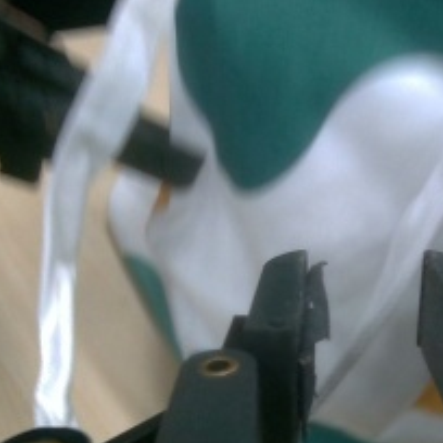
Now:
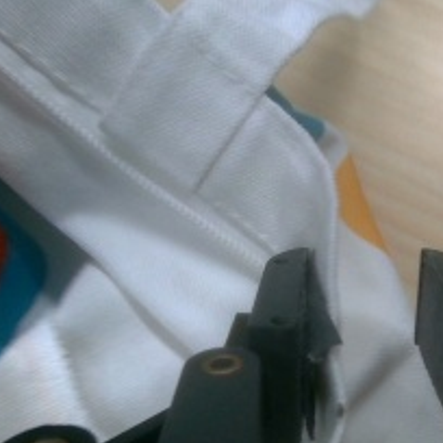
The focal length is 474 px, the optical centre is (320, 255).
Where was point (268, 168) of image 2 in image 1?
out of view
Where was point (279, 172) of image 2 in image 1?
out of view
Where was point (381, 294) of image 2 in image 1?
out of view
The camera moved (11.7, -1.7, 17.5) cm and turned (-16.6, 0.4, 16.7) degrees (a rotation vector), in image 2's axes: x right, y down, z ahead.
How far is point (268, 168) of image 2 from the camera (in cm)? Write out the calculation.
In image 1: out of view, so can't triangulate
Estimated depth: about 14.8 cm
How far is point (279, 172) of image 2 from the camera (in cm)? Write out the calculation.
In image 1: out of view, so can't triangulate
Estimated depth: about 14.6 cm
